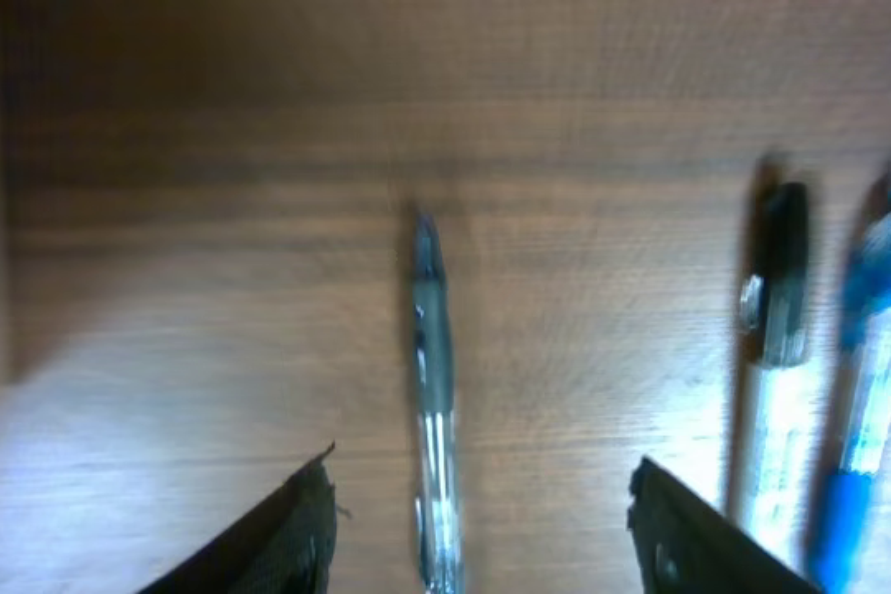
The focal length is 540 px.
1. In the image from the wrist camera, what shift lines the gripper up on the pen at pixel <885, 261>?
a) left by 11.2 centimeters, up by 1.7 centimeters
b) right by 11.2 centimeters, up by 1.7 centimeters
b
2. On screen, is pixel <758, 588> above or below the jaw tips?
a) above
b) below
b
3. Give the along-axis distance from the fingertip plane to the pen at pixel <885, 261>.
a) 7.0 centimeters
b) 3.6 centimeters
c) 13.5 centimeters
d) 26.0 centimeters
a
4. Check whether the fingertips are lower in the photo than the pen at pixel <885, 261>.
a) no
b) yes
b
